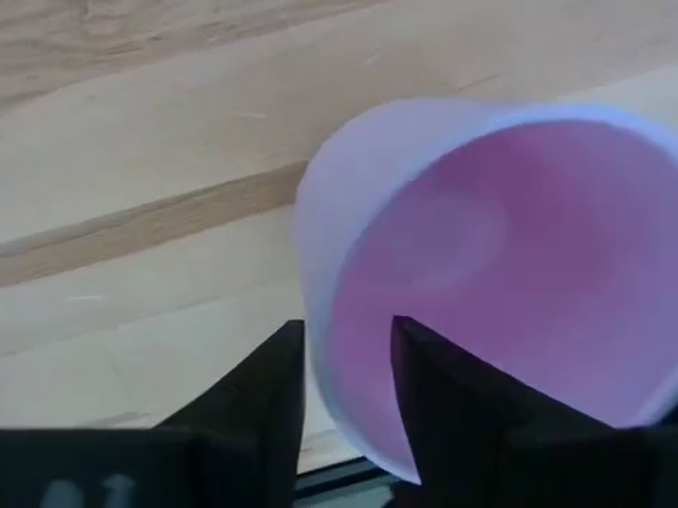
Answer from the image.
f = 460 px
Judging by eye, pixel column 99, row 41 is 5.6 in from the camera.
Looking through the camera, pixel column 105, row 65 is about 5.7 in away.
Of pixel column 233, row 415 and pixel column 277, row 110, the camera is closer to pixel column 233, row 415.
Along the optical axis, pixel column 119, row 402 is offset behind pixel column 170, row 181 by 1.1 in.
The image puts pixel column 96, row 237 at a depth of 6.5 in.
